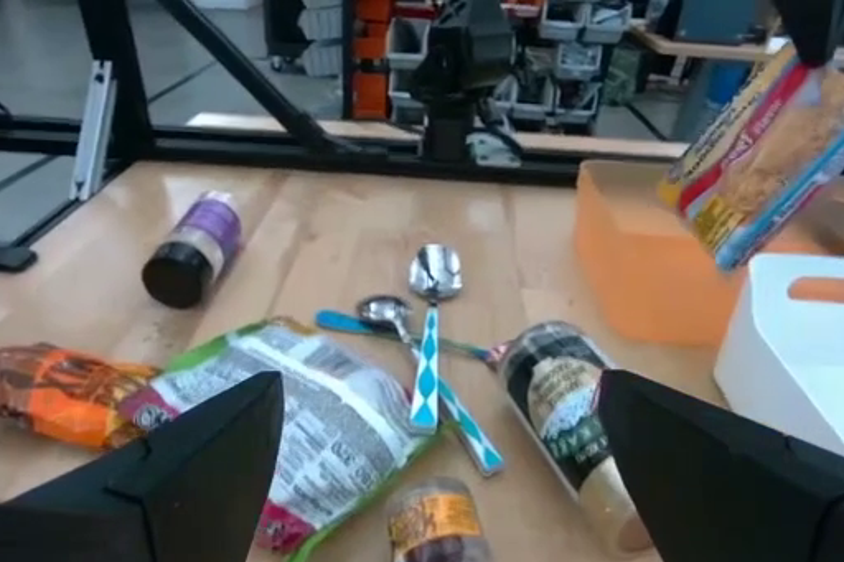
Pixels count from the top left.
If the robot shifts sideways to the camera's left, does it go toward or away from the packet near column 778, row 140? Away from.
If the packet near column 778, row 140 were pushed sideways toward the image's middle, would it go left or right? Left.
